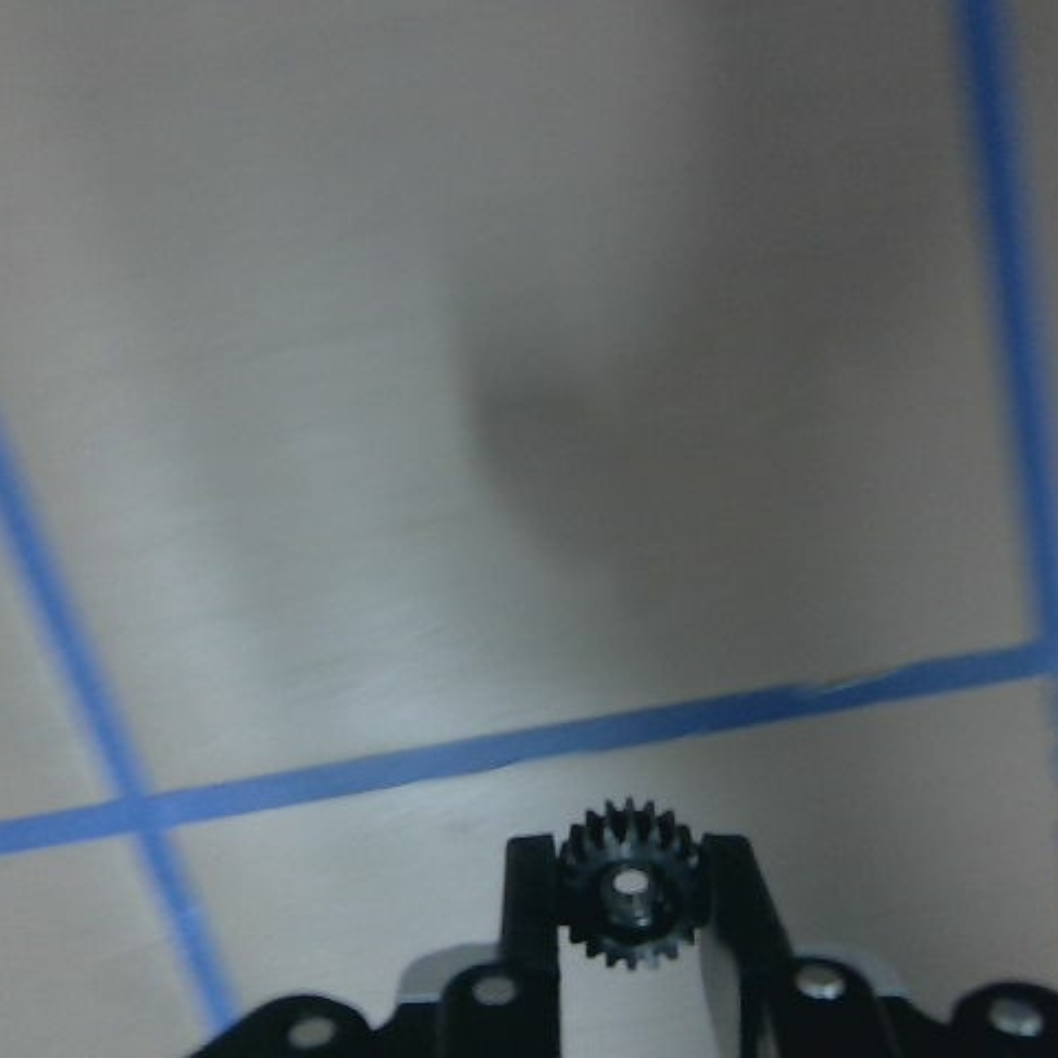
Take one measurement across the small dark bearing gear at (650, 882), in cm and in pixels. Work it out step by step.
True size ≈ 2.0 cm
Edge pixels: (560, 882), (706, 882)
Apparent size = 706 - 560 = 146 px
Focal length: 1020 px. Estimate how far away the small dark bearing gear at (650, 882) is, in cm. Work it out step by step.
Distance = focal length · true size / apparent size = 1020 · 2.0 / 146 = 14.0 cm
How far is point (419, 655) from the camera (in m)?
0.255
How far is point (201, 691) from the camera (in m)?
0.258
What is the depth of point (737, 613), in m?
0.252
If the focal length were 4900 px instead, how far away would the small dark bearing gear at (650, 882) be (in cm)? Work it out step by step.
Distance = focal length · true size / apparent size = 4900 · 2.0 / 146 = 67.1 cm
